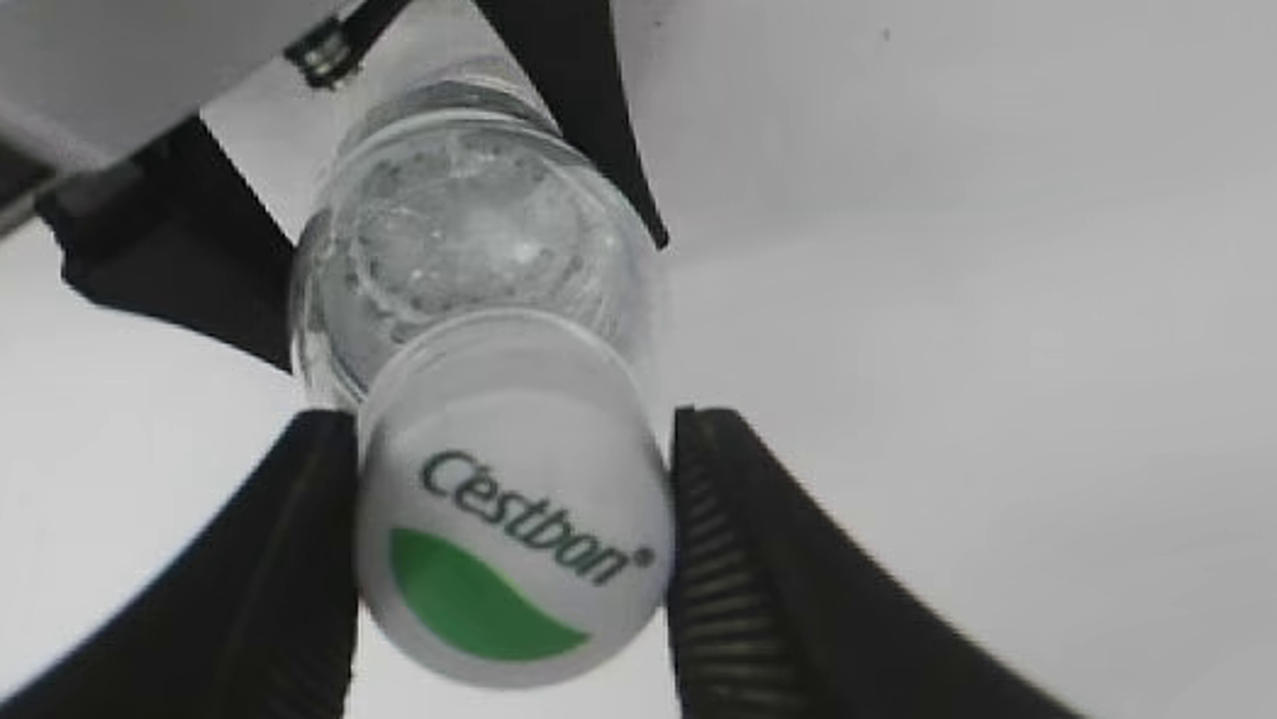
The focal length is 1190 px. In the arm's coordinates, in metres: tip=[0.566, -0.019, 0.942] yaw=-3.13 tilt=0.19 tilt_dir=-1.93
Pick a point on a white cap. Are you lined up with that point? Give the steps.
White cap: at (512, 537)
Spot straight below the gripper: (518, 501)
Gap right in the picture ~ -0.002 m
Gap up in the picture ~ 0.002 m
Picture right, in the arm's axes = (cos(yaw), sin(yaw)) = (cos(-3.13), sin(-3.13)) = (-1.000, -0.012)
Picture up, in the arm's axes = (-sin(yaw), cos(yaw)) = (0.012, -1.000)
Move = gap right * picture right + gap up * picture up = -0.002 * (-1.000, -0.012) + 0.002 * (0.012, -1.000) = (0.002, -0.002) m
Target = tip + move = (0.566, -0.019) + (0.002, -0.002) = (0.568, -0.021) m
Length of the move = sqrt(0.002**2 + (-0.002)**2) = 0.003 m
Lined up (within 0.02 m)? 0.003 < 0.02, so yes
